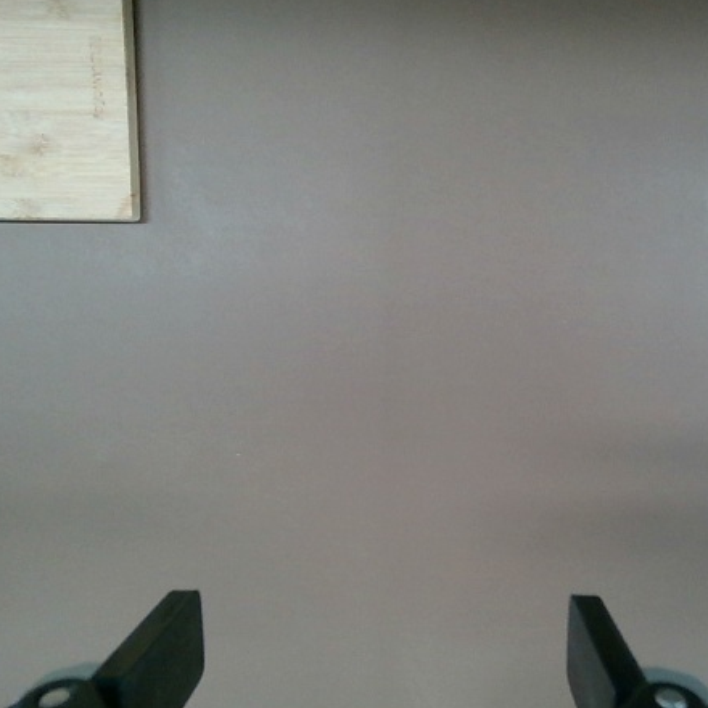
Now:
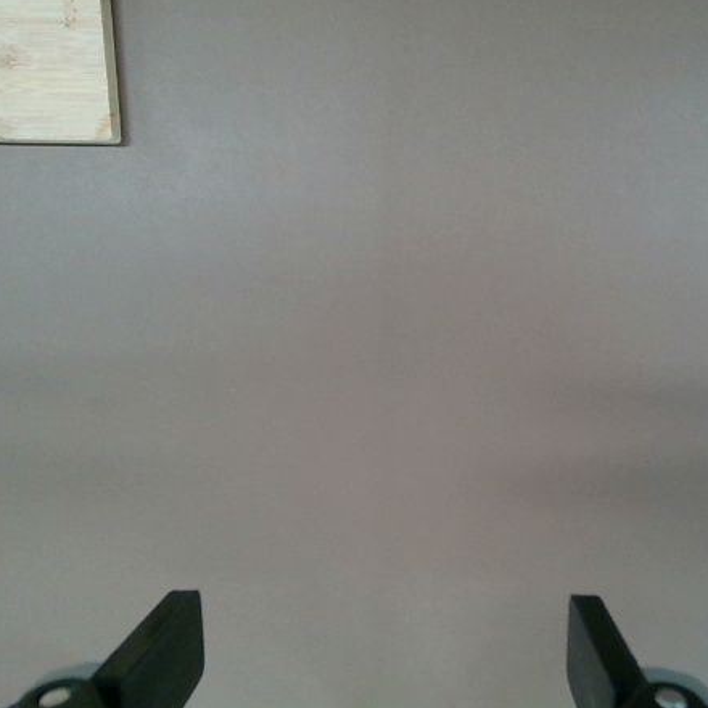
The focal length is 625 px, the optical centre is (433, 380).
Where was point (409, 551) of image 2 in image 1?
[411, 614]
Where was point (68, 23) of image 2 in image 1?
[96, 114]
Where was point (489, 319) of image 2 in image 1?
[489, 385]
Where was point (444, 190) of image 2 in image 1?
[445, 263]
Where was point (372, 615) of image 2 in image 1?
[374, 680]
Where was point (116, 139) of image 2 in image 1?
[136, 217]
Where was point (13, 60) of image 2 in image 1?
[44, 147]
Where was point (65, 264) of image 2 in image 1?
[82, 333]
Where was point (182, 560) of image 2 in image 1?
hidden
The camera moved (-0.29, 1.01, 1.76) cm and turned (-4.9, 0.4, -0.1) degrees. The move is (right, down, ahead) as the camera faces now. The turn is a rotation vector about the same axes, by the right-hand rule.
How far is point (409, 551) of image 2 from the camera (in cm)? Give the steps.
Same point in image 1: (411, 614)
Lens distortion: small
Without the rotation = (411, 614) rotated by (4.9, -0.4, 0.1) degrees = (407, 555)
Disparity in y = 555 - 551 = 4 px, too small to triangulate
Depth ≈ 62.9 cm
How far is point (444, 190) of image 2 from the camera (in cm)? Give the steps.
Same point in image 1: (445, 263)
Lens distortion: small
Without the rotation = (445, 263) rotated by (4.9, -0.4, 0.1) degrees = (441, 207)
Disparity in y = 207 - 190 = 17 px
Pixels from centre = 207 - 380 = -173 px
Depth = (focal length * move down - pixels from centre * move ahead) / disparity = (625 * 1.01 - (-173) * 1.76) / 17 = (631.25 - (-304.48)) / 17 = 935.73 / 17 = 55.0 cm
